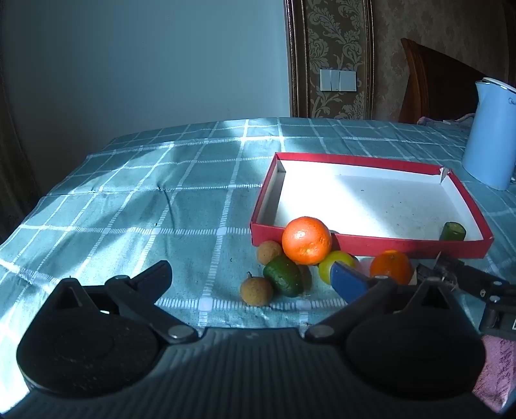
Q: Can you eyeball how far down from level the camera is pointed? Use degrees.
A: 37°
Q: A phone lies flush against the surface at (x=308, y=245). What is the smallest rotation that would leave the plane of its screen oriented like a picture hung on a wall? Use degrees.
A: 27°
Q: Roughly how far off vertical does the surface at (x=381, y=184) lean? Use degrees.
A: 87°
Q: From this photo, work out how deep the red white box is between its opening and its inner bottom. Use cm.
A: 3.1 cm
